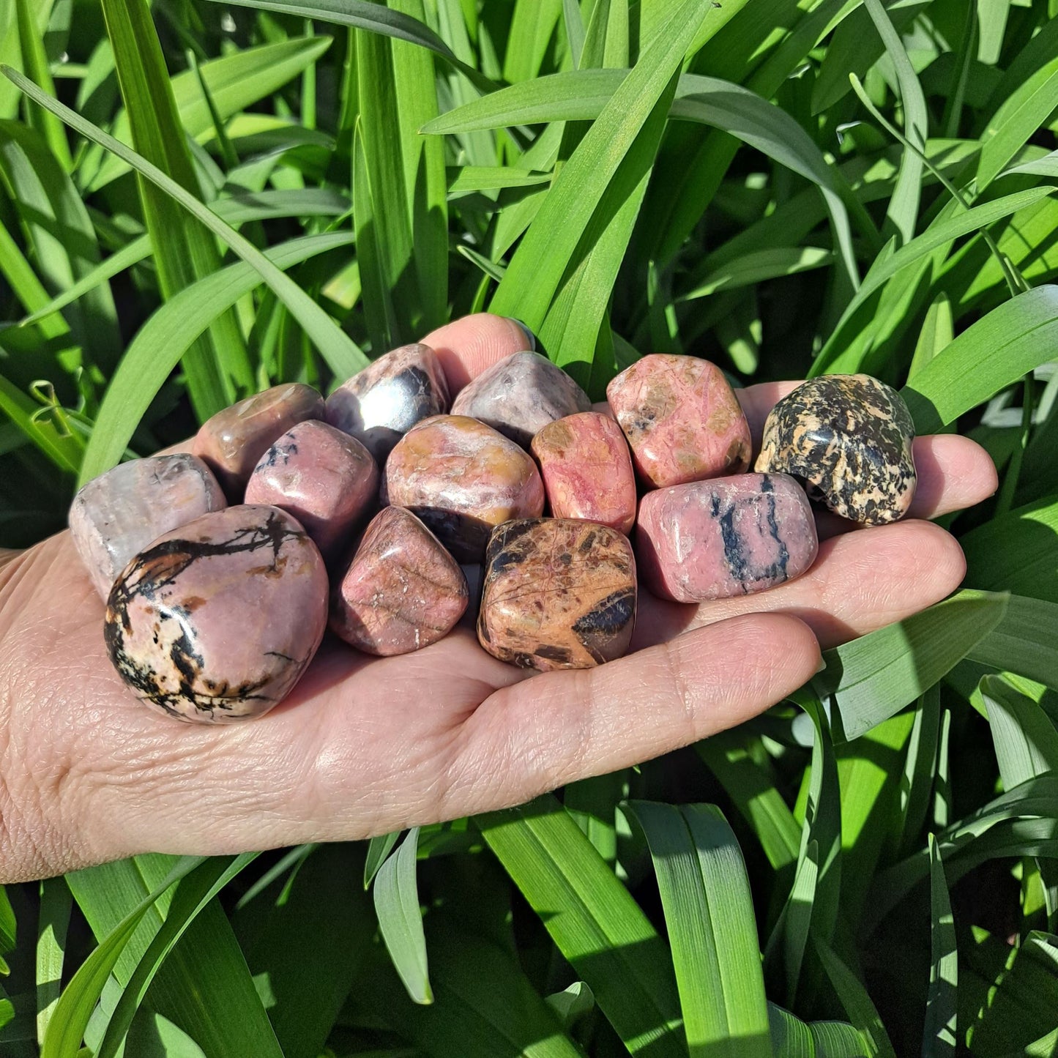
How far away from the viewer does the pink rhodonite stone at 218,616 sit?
About 8.6 inches.

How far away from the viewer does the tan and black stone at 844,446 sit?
About 9.6 inches.

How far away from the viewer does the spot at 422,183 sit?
About 10.8 inches.

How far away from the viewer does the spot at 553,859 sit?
About 9.0 inches.

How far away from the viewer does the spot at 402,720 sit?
About 8.5 inches.

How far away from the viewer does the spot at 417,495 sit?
About 9.7 inches.

